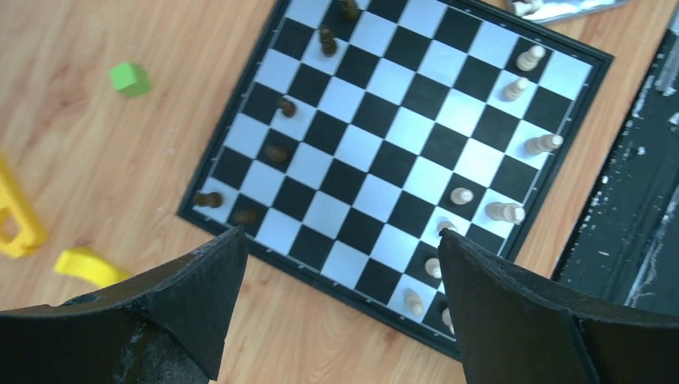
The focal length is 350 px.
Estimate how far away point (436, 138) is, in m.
0.327
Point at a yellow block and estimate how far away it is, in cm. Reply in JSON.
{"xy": [81, 264], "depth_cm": 36.4}
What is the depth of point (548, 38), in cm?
31.9
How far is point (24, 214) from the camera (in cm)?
37.4
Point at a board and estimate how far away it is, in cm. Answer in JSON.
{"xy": [403, 130], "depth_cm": 33.0}
